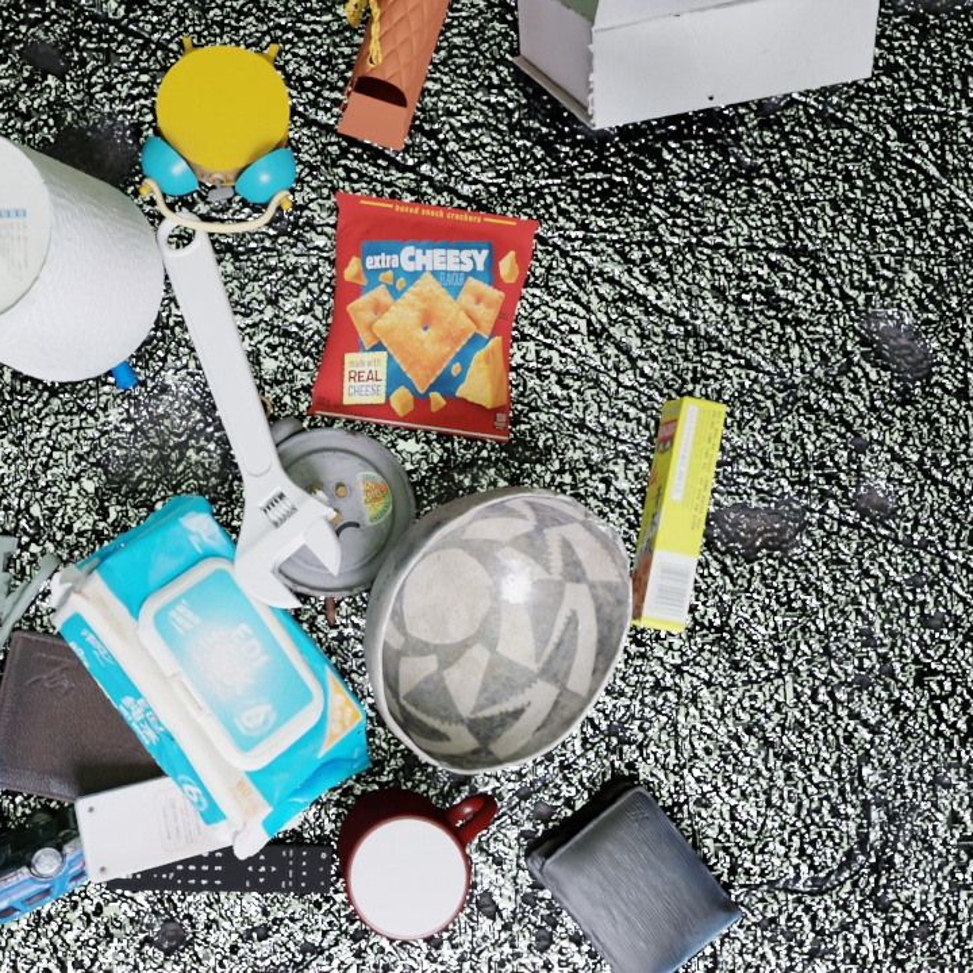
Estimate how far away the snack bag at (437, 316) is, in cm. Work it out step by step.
Opposite edges: (439, 205), (409, 429)
True size across the view ≈ 14.4 cm
Size in pixels = √((439 − 409)² + (429 − 205)²) = 226 px
Focal length ≈ 1240 px
Distance = focal length × true size ÷ size in pixels = 1240 × 14.4 ÷ 226 = 79.0 cm
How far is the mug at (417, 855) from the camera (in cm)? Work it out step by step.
Opposite edges: (341, 825), (490, 823)
True size across the view ≈ 9.0 cm
Size in pixels = √((490 − 341)² + (825 − 823)²) = 149 px
Distance = focal length × true size ÷ size in pixels = 1240 × 9.0 ÷ 149 = 74.9 cm
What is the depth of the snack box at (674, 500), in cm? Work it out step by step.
Opposite edges: (696, 398), (655, 629)
True size across the view ≈ 15.0 cm
Size in pixels = √((696 − 655)² + (629 − 398)²) = 235 px
Distance = focal length × true size ÷ size in pixels = 1240 × 15.0 ÷ 235 = 79.1 cm
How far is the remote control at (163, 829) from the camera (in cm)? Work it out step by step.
Opposite edges: (83, 859), (228, 823)
True size across the view ≈ 9.1 cm
Size in pixels = √((228 − 83)² + (859 − 823)²) = 149 px
Distance = focal length × true size ÷ size in pixels = 1240 × 9.1 ÷ 149 = 75.7 cm
